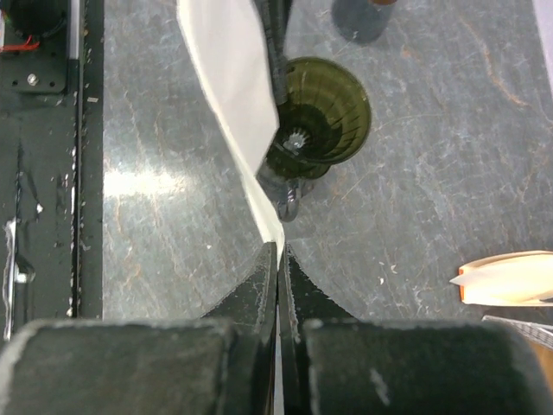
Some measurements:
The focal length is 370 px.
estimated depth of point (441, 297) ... 20.2 inches.
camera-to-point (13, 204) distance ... 16.9 inches.
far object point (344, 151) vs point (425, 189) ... Point (425, 189).
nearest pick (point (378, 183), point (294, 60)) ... Point (294, 60).
